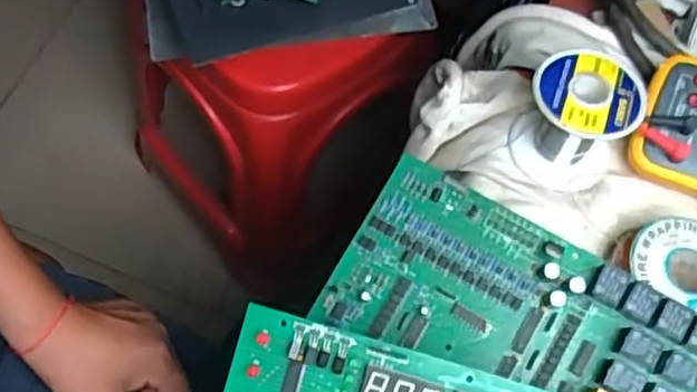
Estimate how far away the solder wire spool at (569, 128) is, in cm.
44.7
